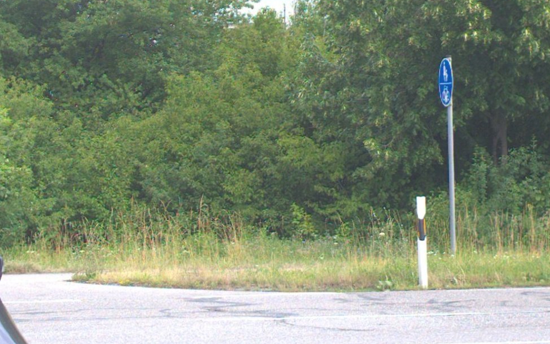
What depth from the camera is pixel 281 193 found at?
32267 millimetres

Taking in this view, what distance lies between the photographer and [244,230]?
3288 cm

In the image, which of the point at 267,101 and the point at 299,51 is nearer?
the point at 267,101

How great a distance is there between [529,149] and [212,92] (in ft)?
23.0

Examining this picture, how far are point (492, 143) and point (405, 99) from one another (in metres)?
1.83

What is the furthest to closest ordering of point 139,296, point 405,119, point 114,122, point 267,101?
point 114,122 → point 267,101 → point 405,119 → point 139,296

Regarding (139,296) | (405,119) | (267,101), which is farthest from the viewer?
(267,101)

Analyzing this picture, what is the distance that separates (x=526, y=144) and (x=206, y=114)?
20.7 feet

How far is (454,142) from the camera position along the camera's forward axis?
1200 inches

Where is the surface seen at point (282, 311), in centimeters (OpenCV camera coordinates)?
(7, 131, 1832)

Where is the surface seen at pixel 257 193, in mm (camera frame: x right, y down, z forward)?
(-295, 351, 32007)

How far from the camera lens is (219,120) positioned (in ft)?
111

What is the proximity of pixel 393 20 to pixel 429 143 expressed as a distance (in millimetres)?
2736

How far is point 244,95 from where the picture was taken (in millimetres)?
33697

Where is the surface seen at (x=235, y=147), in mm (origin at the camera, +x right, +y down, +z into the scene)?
(-674, -406, 32723)

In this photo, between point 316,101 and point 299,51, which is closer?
point 316,101

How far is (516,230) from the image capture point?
97.3 ft

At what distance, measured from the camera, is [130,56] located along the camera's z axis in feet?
120

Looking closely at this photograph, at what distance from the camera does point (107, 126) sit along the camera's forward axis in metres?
35.3

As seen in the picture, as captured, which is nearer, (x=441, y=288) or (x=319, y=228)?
(x=441, y=288)

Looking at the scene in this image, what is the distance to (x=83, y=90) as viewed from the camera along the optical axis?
35723 millimetres

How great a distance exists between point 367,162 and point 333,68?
6.33 ft

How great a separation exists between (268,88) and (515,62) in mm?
5674
